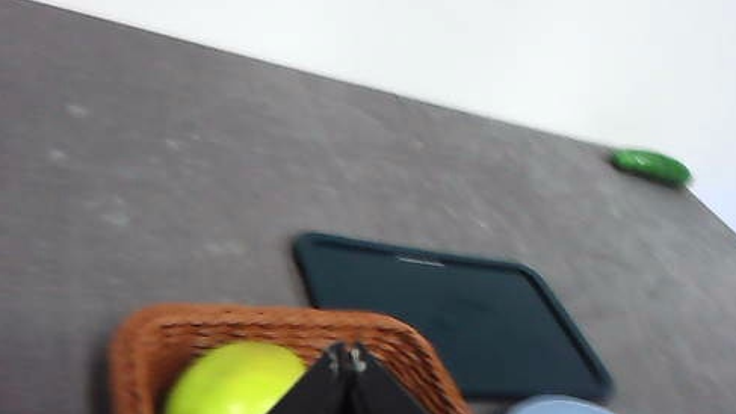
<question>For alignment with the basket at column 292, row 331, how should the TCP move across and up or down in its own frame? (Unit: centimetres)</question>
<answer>It's 3.2 centimetres to the left and 12.4 centimetres down in the gripper's frame.</answer>
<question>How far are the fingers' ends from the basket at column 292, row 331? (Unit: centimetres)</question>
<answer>Distance is 26.9 centimetres.</answer>
